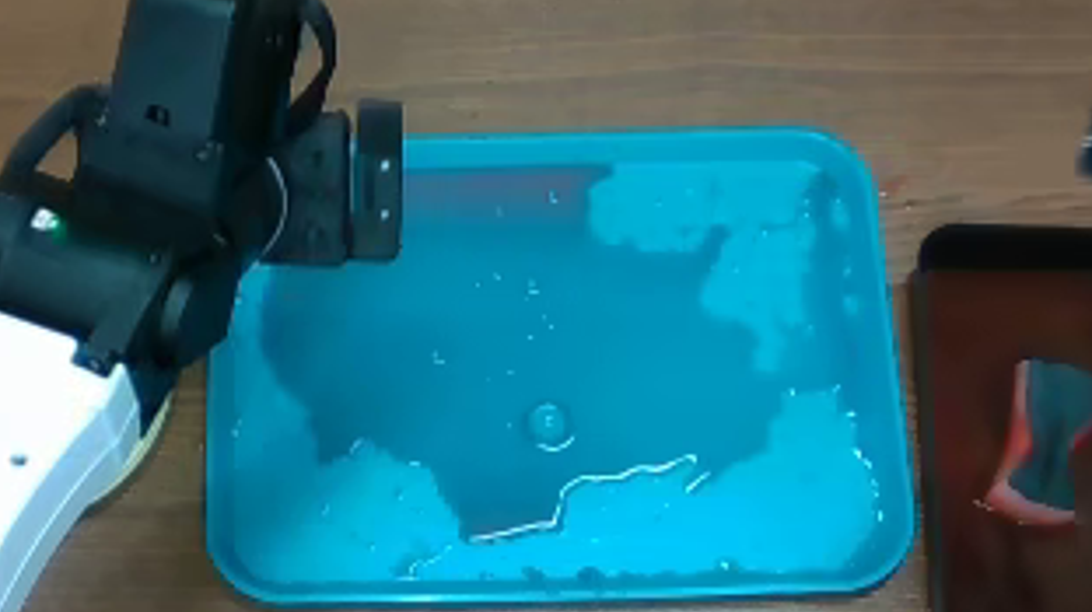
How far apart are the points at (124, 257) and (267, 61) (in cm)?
9.9
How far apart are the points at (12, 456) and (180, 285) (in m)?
0.080
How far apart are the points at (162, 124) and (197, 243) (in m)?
0.049
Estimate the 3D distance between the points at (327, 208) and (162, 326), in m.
0.174
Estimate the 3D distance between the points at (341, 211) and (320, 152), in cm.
2.6
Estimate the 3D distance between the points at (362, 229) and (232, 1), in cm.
18.3
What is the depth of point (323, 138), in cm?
65.7
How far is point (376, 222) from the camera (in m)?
0.688
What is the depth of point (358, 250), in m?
0.693
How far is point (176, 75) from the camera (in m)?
0.530
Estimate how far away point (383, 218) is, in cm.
68.7
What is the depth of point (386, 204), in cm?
68.5
